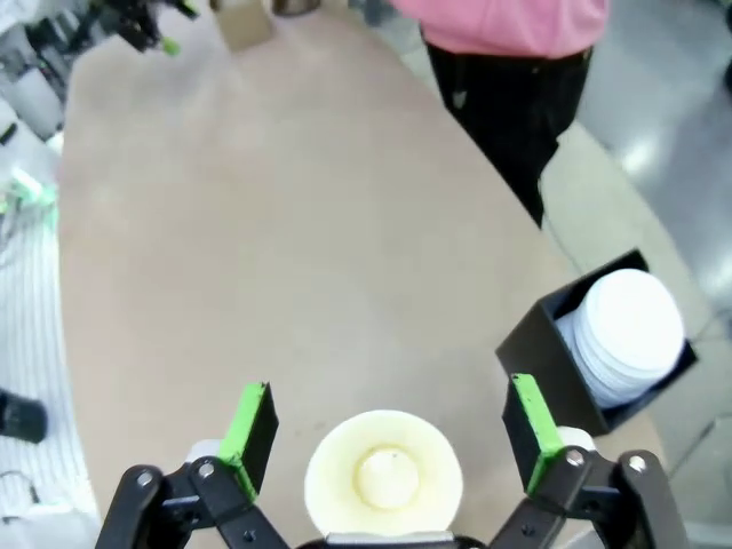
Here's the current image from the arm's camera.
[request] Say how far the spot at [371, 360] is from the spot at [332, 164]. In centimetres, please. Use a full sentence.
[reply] The Euclidean distance from the spot at [371, 360] to the spot at [332, 164] measures 25.8 centimetres.
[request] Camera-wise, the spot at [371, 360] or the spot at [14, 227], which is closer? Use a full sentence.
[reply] The nearer to the camera, of the spot at [371, 360] and the spot at [14, 227], is the spot at [371, 360].
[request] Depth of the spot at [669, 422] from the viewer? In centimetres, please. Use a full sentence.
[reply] The spot at [669, 422] sits 103.5 centimetres from the camera.
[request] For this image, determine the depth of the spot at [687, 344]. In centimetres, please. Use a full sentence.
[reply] The distance between the lens and the spot at [687, 344] is 26.2 centimetres.
